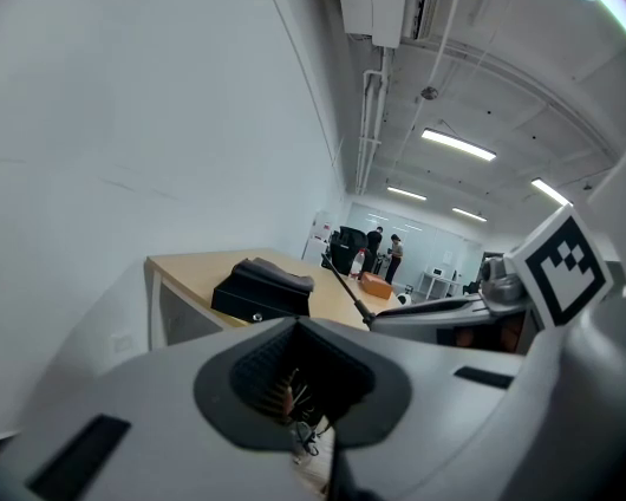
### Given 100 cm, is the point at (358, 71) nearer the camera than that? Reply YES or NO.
NO

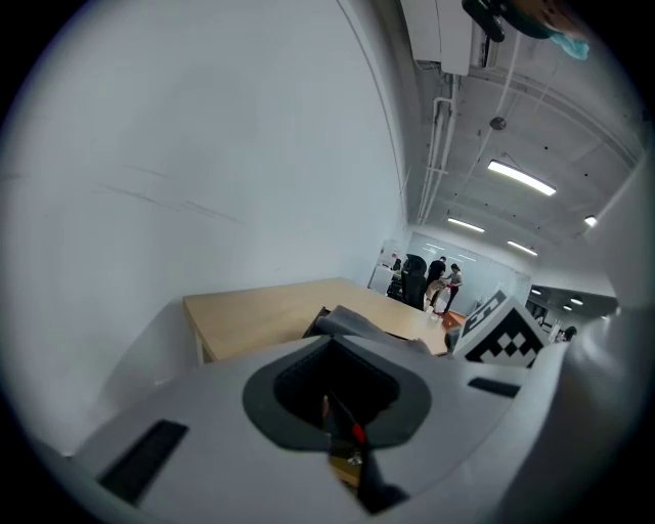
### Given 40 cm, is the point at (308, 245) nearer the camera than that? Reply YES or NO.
NO

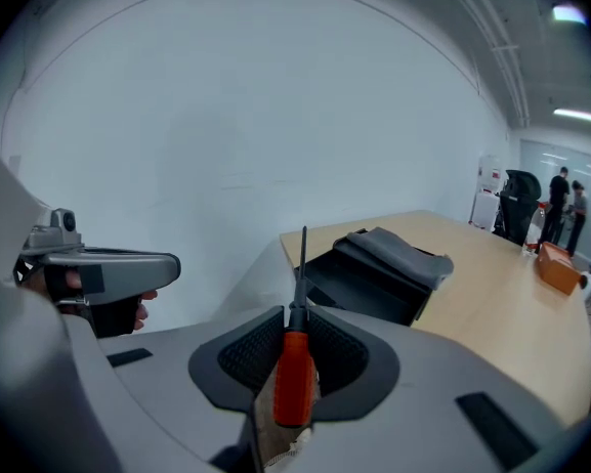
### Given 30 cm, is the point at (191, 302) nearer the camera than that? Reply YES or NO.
NO

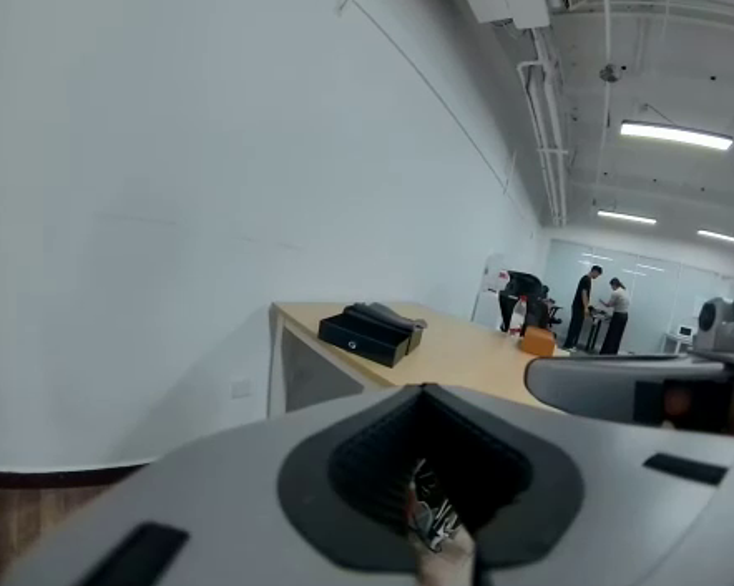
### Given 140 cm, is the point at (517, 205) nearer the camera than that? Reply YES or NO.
NO

